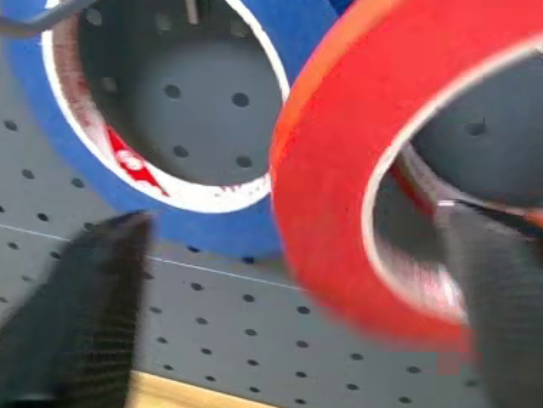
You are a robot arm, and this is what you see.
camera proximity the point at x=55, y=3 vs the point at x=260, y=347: The point at x=55, y=3
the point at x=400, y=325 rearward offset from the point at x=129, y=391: 2.8 inches
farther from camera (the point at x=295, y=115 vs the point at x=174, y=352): The point at x=174, y=352
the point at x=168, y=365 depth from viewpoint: 12.1 inches
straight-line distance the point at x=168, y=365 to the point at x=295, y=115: 9.1 inches
